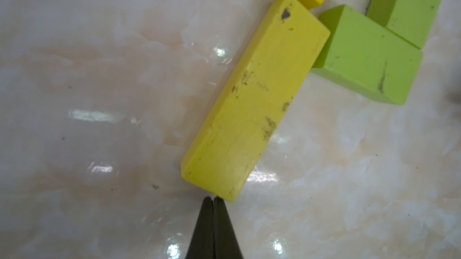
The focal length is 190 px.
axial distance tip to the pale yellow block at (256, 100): 1.3 cm
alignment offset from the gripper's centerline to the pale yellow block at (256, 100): right: 1.9 cm, then up: 5.1 cm
